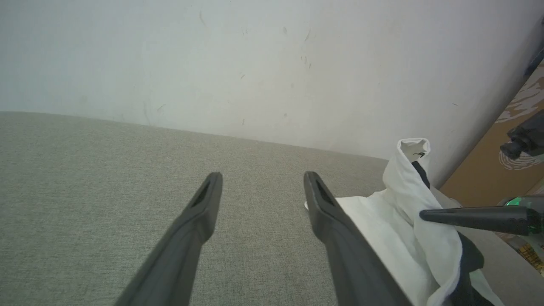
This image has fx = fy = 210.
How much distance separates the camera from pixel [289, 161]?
17.1 in
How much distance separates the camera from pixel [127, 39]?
18.6 in
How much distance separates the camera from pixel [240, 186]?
12.4 in
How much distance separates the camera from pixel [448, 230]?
8.0 in
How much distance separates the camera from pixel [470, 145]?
37.7 in
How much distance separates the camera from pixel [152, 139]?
15.2 in
